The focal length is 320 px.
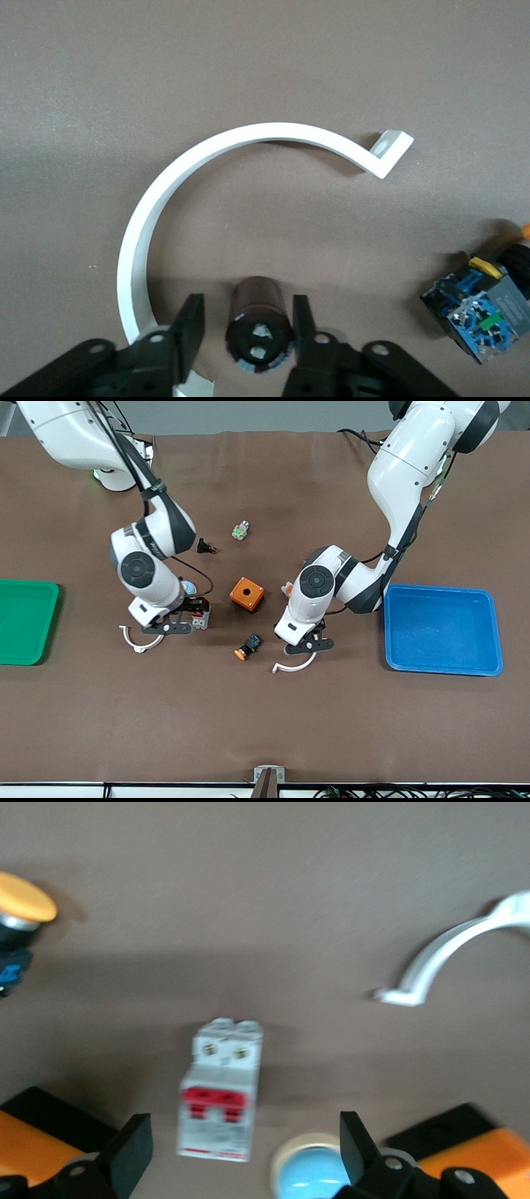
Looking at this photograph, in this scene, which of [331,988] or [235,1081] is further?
[331,988]

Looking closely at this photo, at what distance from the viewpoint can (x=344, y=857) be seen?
19.8 centimetres

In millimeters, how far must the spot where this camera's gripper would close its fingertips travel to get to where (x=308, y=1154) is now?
83

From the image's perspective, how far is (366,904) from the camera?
8.01 inches

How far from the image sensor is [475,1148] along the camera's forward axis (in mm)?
194

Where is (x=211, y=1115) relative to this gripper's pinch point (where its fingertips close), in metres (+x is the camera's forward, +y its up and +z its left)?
(-0.002, 0.002, 0.017)

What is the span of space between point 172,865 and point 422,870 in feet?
0.51

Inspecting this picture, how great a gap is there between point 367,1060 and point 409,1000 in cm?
5.4

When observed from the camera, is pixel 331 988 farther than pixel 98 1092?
No

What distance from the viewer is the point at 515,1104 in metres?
0.23

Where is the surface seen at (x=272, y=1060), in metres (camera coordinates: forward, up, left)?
(0.227, -0.042, -0.004)

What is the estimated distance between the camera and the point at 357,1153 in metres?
0.12

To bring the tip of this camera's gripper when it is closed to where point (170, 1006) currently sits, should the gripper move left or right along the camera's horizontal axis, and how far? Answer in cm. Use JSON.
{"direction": "left", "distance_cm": 5.6}

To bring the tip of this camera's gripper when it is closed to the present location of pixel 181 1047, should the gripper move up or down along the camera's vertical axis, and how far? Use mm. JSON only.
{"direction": "up", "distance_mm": 27}

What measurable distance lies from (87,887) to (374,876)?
0.608ft

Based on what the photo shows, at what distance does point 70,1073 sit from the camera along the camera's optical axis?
0.772 ft

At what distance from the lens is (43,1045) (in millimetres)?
232

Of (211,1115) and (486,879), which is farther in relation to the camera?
(486,879)

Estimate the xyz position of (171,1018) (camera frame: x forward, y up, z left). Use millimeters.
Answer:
(224, -12, 66)

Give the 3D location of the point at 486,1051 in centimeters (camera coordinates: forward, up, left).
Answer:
(22.0, -3.4, -15.2)

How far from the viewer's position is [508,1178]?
0.17m

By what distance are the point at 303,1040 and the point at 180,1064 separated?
0.09 metres

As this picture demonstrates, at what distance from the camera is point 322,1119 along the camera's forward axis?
0.23 m

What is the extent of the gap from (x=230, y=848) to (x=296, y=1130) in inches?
7.90

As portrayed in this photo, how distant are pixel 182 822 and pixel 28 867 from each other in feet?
0.35

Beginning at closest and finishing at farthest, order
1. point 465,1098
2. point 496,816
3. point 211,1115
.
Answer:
point 211,1115 < point 496,816 < point 465,1098

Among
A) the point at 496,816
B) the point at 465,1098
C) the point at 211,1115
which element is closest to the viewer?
the point at 211,1115
